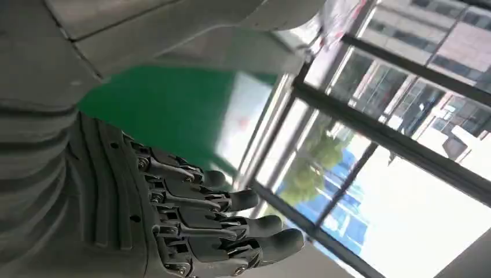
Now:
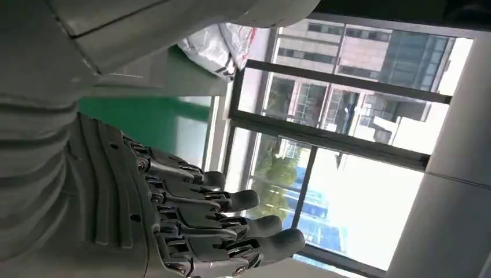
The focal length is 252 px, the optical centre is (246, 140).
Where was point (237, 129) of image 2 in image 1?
[297, 99]
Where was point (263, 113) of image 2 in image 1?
[329, 90]
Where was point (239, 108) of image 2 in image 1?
[306, 78]
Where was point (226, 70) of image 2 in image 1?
[309, 48]
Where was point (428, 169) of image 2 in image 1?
out of view
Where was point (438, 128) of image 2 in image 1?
out of view
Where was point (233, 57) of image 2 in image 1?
[324, 34]
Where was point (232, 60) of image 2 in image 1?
[322, 37]
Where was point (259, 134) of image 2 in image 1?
[316, 110]
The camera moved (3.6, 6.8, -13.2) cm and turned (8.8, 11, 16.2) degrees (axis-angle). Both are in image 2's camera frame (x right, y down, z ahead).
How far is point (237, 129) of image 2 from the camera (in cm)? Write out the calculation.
In image 1: (297, 99)
Lens distortion: small
With the camera's turn undone = (297, 99) rotated by (-8.8, -11, -16.2) degrees = (240, 133)
Disparity in y = 133 - 129 = 4 px, too small to triangulate
Depth by eye ~ 288.3 cm
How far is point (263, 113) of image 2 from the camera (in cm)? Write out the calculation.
In image 1: (329, 90)
Lens distortion: small
With the camera's turn undone = (329, 90) rotated by (-8.8, -11, -16.2) degrees = (267, 117)
Disparity in x = 267 - 263 = 4 px, too small to triangulate
Depth by eye ~ 279.0 cm
